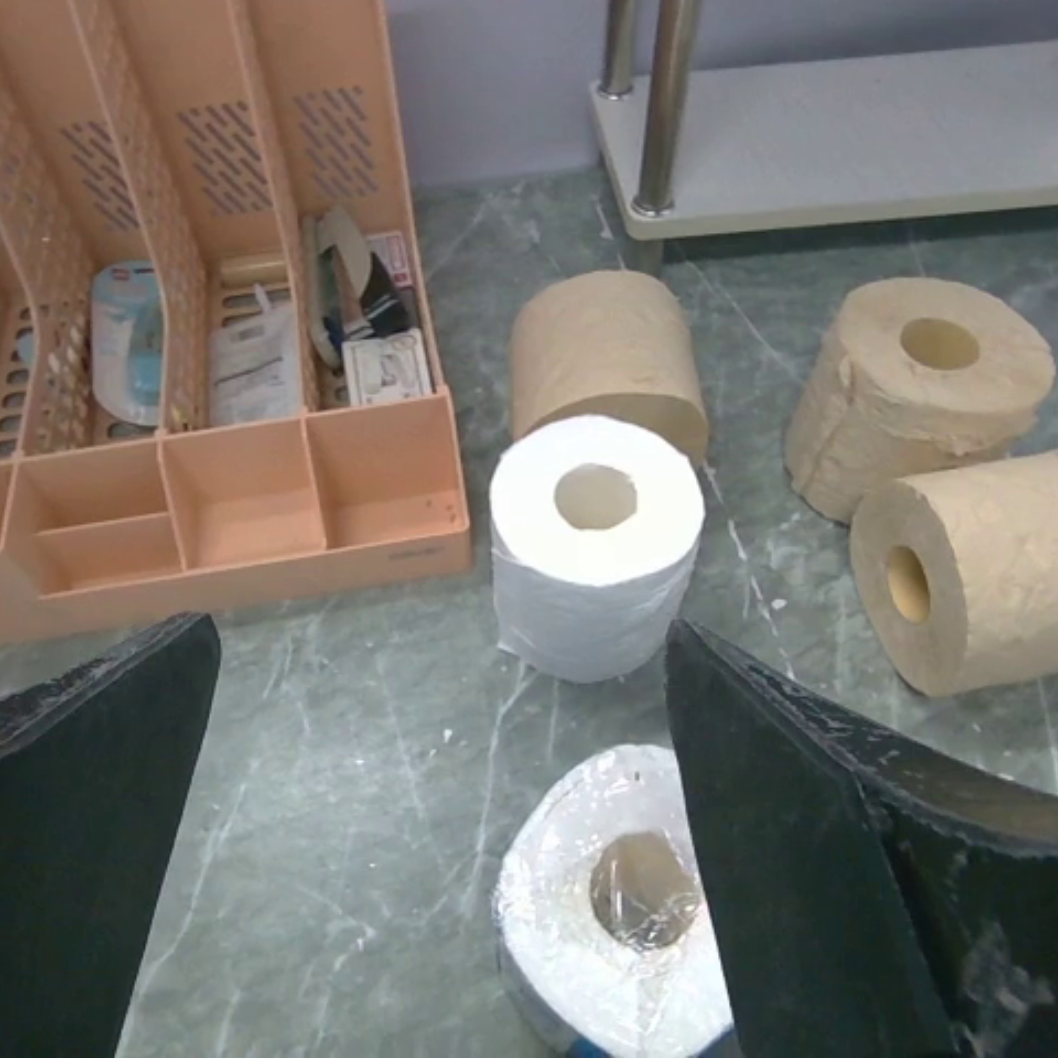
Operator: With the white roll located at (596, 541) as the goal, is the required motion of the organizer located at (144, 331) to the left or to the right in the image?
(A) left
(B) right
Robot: (B)
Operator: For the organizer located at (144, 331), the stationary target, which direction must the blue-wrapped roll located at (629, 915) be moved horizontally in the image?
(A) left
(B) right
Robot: (A)
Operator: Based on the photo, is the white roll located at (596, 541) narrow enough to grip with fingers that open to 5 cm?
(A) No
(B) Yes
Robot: (A)
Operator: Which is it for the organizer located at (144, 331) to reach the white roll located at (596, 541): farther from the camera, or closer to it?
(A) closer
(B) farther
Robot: (A)
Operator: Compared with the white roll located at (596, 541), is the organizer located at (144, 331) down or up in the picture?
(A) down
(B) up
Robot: (B)
